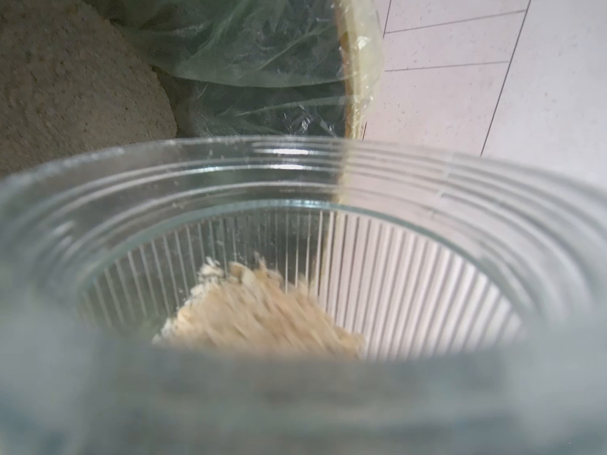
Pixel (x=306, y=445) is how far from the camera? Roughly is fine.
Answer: ~7 centimeters
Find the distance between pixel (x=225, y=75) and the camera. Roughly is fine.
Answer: ~21 centimeters
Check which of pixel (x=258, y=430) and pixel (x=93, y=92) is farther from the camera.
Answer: pixel (x=93, y=92)
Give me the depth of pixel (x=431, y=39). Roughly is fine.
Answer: ~32 centimeters
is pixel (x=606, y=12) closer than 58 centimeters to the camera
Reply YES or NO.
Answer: YES
